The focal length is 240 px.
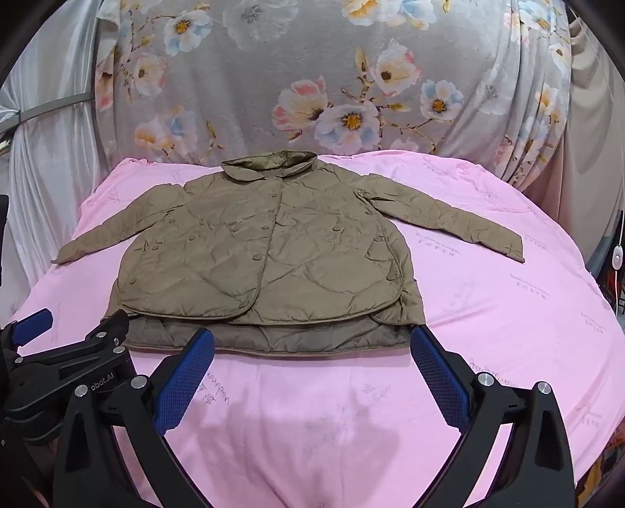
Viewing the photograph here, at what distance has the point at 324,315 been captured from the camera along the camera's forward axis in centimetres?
25.8

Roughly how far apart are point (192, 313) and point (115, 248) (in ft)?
1.189

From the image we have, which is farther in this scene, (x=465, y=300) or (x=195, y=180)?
(x=195, y=180)

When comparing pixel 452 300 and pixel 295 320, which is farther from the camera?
pixel 452 300

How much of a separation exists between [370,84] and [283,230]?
0.565 metres

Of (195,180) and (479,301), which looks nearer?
(479,301)

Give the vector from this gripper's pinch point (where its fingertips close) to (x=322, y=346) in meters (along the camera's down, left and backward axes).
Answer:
(0.048, -0.007, -0.107)

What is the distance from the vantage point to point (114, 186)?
1.809 ft

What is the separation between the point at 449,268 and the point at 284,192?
1.283ft

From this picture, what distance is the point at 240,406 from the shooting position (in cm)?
20.1

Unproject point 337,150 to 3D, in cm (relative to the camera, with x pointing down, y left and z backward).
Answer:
(-38.3, -8.0, -77.1)

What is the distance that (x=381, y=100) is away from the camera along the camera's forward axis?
2.033 feet

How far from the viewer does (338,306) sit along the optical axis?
0.268 metres

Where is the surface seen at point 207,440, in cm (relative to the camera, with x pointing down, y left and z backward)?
(16.9, 10.1, -16.8)

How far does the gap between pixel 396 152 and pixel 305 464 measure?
34.25 inches

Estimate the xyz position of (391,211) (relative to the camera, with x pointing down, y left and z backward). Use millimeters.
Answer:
(-104, -161, -482)

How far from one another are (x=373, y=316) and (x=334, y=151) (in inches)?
26.52

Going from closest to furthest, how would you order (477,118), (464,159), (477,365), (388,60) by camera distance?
(477,365) → (388,60) → (477,118) → (464,159)

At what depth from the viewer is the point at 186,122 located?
24.90 inches

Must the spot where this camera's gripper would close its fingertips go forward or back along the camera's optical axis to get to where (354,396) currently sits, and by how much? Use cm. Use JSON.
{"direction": "forward", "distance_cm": 8.4}

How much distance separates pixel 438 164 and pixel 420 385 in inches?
30.07

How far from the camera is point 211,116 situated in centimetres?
63.1

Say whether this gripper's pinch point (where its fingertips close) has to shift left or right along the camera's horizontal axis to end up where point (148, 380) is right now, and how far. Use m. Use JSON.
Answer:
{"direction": "left", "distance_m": 0.056}

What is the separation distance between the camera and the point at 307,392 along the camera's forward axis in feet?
0.714

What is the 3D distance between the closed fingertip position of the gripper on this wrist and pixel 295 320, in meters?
0.130

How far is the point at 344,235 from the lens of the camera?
39.7 cm

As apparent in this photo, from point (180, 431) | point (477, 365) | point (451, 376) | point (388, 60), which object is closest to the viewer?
point (451, 376)
